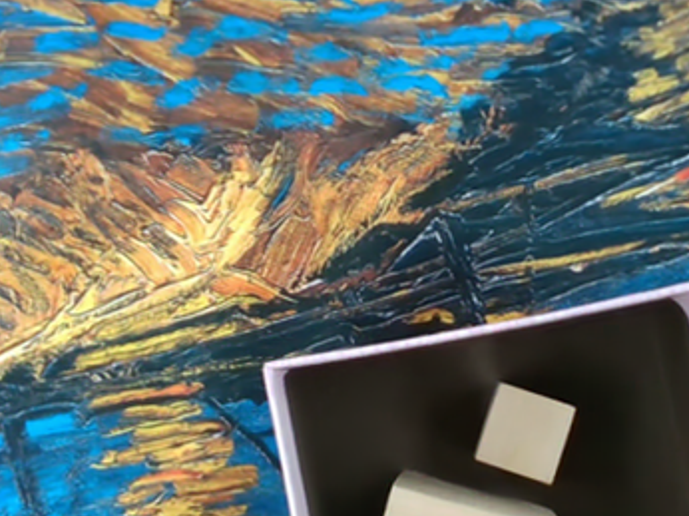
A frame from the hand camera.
[request] Once the picture is rotated 180 degrees, which would have the smaller top-origin y pixel value, the larger tan wooden block at x=435, y=507 or the small cube at x=528, y=421?
[reply] the larger tan wooden block
[request] If I push the small cube at x=528, y=421 from its left side, will it move away from the centre or toward the centre of the photo?
[reply] away from the centre
